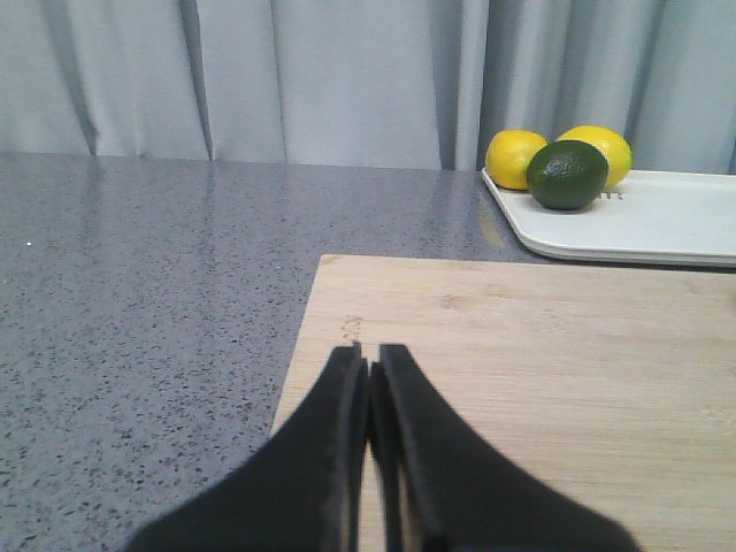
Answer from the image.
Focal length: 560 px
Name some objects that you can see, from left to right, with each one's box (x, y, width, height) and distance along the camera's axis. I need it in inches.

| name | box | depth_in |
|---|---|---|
| wooden cutting board | [275, 255, 461, 297] | 9.9 |
| white tray | [482, 169, 254, 98] | 21.0 |
| yellow lemon | [485, 129, 62, 61] | 22.8 |
| yellow lemon | [558, 125, 74, 65] | 22.8 |

